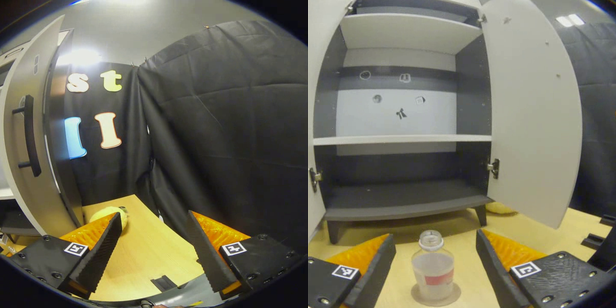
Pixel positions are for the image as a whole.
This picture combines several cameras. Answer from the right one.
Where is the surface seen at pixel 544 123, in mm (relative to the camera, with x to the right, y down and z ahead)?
(164, -65, 285)

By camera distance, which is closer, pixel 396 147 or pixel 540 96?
pixel 540 96

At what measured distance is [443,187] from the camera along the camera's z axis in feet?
1.872

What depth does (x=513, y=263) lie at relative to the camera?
0.087 meters

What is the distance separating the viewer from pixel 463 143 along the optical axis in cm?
62.9

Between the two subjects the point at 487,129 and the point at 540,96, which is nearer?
the point at 540,96

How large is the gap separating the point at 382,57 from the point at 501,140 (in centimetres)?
61.4

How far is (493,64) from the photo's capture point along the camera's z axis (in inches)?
16.24

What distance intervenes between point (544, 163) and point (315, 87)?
0.551 meters

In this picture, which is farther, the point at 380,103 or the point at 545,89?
the point at 380,103

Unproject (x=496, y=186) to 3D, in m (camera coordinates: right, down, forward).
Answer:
(0.098, 0.102, 0.450)

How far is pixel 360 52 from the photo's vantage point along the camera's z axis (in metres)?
0.478

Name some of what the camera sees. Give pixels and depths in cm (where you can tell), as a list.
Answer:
- table [460,231]: 46.9 cm
- bottle [433,271]
- coaster [454,296]

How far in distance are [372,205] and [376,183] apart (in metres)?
0.182

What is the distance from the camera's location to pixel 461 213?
1.915ft

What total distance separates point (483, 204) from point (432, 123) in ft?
1.365

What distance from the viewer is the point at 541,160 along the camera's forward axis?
0.302m

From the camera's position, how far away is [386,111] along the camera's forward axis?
0.577 meters
